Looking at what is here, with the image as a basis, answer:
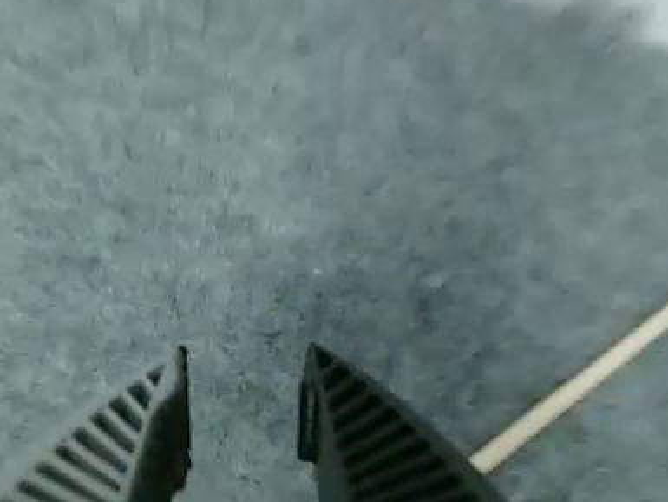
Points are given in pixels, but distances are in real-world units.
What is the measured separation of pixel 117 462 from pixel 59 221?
146mm

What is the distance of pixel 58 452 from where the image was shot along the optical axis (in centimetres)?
9.8

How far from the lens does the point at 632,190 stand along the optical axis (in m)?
0.27

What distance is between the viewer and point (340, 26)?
271 millimetres

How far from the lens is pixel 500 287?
25.1 cm

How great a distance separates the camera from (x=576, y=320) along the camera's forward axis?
0.25 metres

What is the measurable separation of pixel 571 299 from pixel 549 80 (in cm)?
7.9

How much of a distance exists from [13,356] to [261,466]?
0.250ft

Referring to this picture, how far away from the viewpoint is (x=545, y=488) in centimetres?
23.5

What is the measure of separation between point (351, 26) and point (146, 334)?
0.13 meters

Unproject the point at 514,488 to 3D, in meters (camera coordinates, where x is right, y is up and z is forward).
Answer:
(0.053, -0.070, 0.234)

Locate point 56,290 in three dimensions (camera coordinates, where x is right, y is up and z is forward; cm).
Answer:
(-8.1, -1.2, 22.2)

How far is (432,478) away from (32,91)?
0.20 m

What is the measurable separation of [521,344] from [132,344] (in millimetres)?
118

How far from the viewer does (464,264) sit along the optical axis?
251 millimetres

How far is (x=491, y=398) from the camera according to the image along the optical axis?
0.786 feet

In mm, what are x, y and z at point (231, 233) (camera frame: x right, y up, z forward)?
(-31, 5, 239)

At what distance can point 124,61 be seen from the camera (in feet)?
0.82
